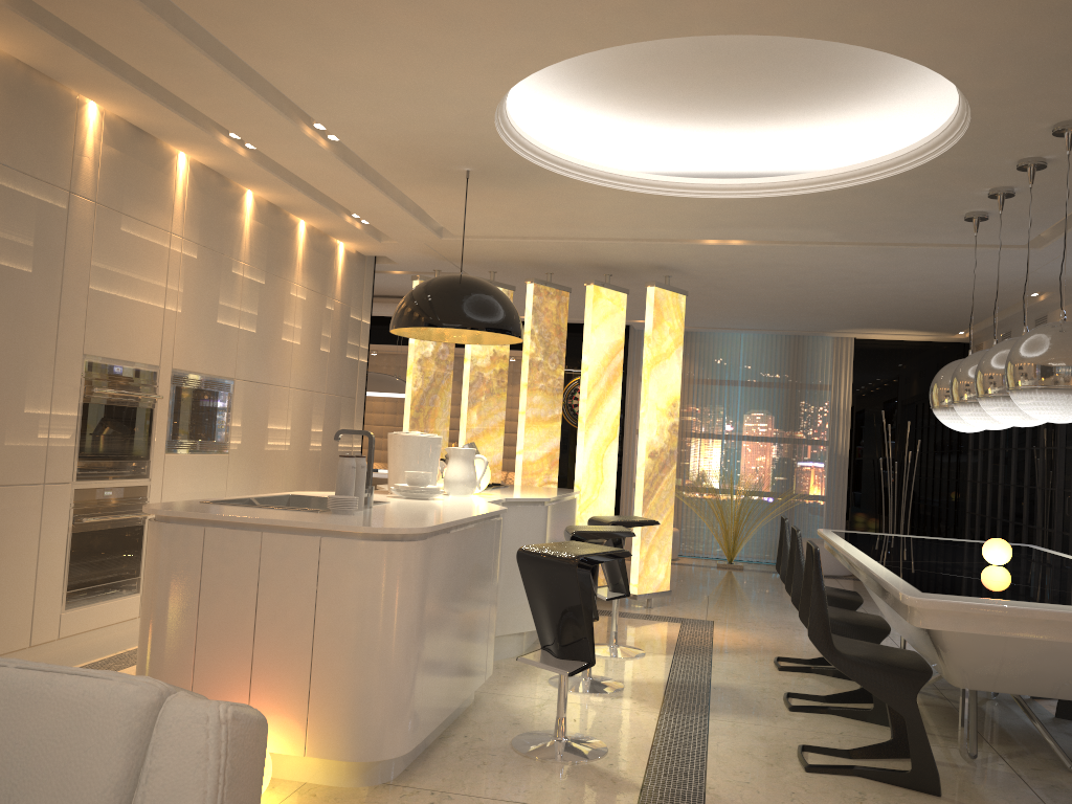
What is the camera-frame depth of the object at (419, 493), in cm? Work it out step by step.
Edges: (390, 490), (443, 494)
True size parallel to the image plane ≈ 25.8 cm
Size in the image = sqrt((443 - 390)^2 + (494 - 490)^2) = 53 px
Focal length ≈ 930 px
Depth = focal length * true size / size in the image = 930 * 25.8 / 53 = 452.7 cm
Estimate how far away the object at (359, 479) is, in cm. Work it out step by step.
Edges: (360, 456), (360, 508)
True size parallel to the image plane ≈ 20.5 cm
Size in the image = 508 - 456 = 52 px
Depth = focal length * true size / size in the image = 930 * 20.5 / 52 = 366.6 cm
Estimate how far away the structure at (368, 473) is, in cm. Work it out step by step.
Edges: (336, 432), (371, 504)
True size parallel to the image plane ≈ 32.4 cm
Size in the image = sqrt((371 - 336)^2 + (504 - 432)^2) = 80 px
Depth = focal length * true size / size in the image = 930 * 32.4 / 80 = 376.6 cm
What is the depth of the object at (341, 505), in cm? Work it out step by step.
Edges: (326, 504), (360, 507)
True size parallel to the image plane ≈ 12.4 cm
Size in the image = sqrt((360 - 326)^2 + (507 - 504)^2) = 34 px
Depth = focal length * true size / size in the image = 930 * 12.4 / 34 = 339.2 cm
